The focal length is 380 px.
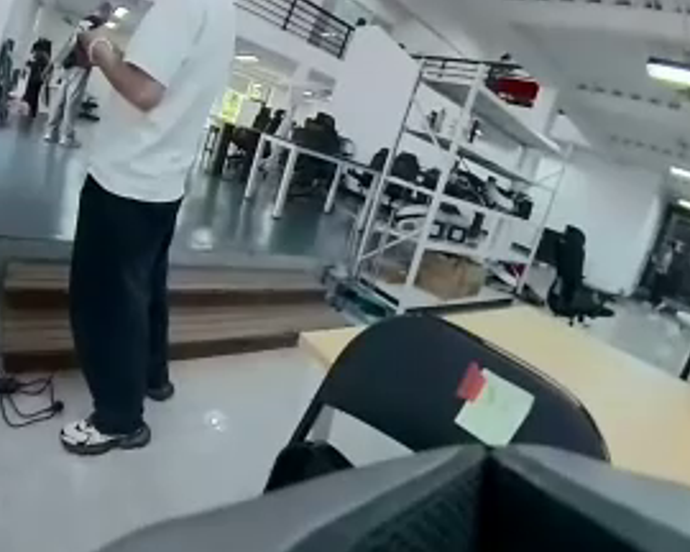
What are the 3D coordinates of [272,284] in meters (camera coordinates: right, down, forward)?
(-0.432, 0.053, 2.385)

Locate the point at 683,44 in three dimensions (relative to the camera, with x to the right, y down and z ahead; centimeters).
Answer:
(227.6, -170.2, 176.1)

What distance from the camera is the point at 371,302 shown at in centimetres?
282.2

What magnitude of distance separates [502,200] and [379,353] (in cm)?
295.9

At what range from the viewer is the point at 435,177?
271.5 centimetres

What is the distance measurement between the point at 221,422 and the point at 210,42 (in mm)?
1268

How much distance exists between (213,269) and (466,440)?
2125mm

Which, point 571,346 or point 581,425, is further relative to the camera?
point 571,346

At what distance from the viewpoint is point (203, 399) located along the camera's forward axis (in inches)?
62.62

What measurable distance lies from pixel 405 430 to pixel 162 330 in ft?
3.923

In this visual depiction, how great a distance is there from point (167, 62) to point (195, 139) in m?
0.286

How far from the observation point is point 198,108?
41.21 inches

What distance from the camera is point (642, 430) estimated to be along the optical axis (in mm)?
613

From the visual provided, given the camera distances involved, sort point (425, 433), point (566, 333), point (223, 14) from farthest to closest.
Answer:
1. point (566, 333)
2. point (223, 14)
3. point (425, 433)

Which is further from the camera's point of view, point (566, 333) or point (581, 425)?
point (566, 333)

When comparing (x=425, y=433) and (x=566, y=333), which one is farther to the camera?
(x=566, y=333)

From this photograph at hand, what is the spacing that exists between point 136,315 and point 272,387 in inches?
30.86

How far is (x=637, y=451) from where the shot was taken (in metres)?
0.545

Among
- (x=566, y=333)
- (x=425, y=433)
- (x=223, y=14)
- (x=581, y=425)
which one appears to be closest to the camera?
(x=581, y=425)

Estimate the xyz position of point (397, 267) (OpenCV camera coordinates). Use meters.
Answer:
(0.404, -0.069, 3.055)

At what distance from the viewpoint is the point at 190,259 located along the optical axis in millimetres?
2344

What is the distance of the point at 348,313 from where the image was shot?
8.472 feet

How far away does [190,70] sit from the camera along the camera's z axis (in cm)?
93.8
